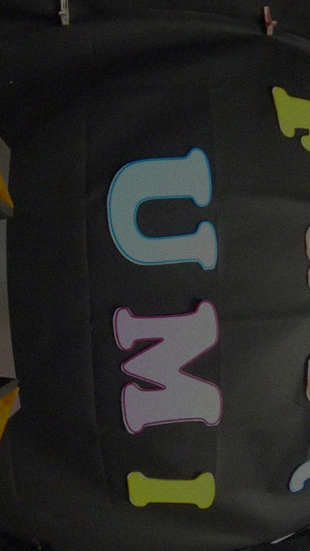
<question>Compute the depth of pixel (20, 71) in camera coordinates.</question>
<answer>713mm</answer>
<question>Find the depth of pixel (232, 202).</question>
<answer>784mm</answer>
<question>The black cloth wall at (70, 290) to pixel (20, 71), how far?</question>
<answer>691mm</answer>
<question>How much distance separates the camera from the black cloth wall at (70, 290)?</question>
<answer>740mm</answer>
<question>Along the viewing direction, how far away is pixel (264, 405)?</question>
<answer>780mm</answer>
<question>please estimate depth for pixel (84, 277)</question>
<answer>744mm</answer>
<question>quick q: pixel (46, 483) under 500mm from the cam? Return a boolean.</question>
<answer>false</answer>
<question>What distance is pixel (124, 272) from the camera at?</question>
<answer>755mm</answer>
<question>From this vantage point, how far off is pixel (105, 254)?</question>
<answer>751mm</answer>
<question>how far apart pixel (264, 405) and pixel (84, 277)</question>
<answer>647mm</answer>
